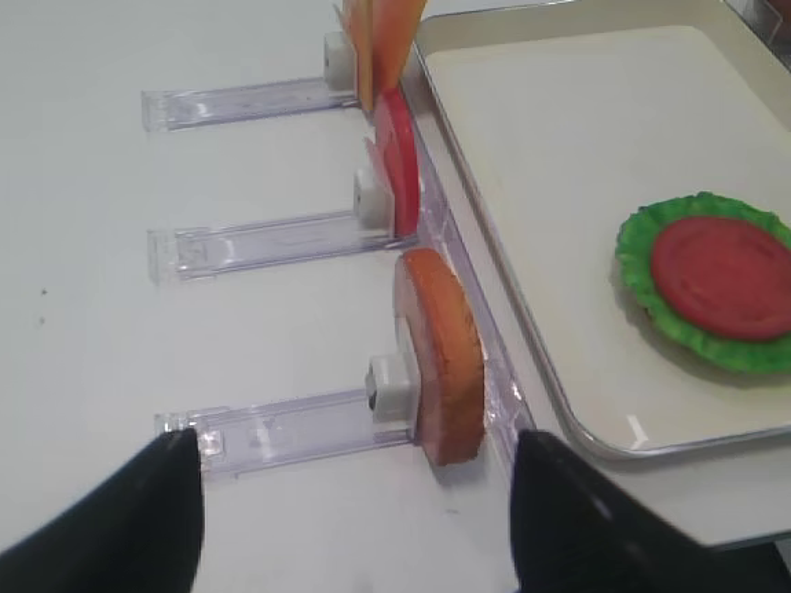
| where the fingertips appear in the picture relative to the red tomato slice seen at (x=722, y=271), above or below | below |
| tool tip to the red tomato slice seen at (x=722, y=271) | 313 millimeters |
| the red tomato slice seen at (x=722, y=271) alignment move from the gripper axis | 198 millimeters to the right / 48 millimeters down |
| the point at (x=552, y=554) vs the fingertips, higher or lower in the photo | lower |
